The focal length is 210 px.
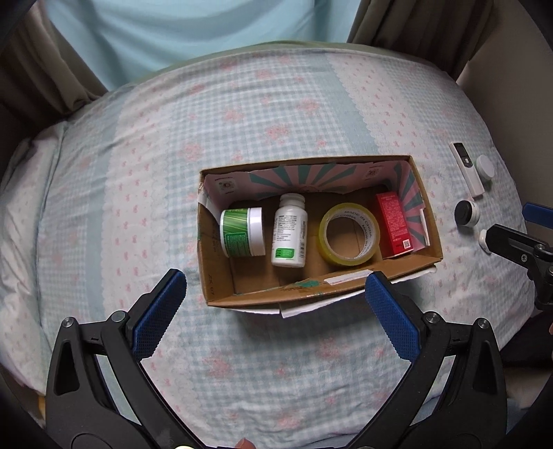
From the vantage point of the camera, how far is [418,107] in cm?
43.1

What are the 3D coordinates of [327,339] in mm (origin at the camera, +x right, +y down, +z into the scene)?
(79, 195, 277)

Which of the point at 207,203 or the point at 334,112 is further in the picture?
the point at 334,112

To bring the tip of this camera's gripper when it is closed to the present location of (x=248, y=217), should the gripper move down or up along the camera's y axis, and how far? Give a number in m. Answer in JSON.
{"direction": "up", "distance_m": 0.028}

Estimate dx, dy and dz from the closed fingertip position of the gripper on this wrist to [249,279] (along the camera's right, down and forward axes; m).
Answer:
(-0.040, 0.068, 0.180)

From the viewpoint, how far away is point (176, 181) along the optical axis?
0.369 m

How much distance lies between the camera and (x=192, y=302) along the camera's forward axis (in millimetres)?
301

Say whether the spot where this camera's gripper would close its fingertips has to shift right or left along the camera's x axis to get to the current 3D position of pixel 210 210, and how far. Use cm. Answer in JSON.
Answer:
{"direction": "left", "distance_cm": 8.4}

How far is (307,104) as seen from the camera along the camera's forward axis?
1.388 feet

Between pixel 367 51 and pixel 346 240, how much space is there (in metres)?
0.639

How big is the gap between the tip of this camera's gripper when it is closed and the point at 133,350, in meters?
0.095

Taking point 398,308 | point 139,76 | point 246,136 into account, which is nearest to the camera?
point 398,308

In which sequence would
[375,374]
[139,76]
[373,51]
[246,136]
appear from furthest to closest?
[139,76] > [373,51] > [246,136] > [375,374]

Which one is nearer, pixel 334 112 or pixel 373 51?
pixel 334 112

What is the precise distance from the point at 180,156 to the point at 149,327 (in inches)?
14.99

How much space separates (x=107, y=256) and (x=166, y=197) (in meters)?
0.181

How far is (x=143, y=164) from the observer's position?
38.4 centimetres

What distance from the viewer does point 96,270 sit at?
0.310m

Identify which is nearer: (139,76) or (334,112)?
(334,112)

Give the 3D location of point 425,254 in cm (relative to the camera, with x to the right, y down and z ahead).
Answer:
(22.4, 6.3, 25.5)

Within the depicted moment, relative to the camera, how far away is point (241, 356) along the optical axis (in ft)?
0.892

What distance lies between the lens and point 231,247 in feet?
0.887

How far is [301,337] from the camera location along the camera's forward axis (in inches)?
11.02

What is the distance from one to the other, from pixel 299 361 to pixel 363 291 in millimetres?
159

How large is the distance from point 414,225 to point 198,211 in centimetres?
31.3

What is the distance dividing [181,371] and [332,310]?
275mm

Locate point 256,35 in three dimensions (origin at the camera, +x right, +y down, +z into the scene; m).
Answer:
(-0.078, -0.723, 0.639)
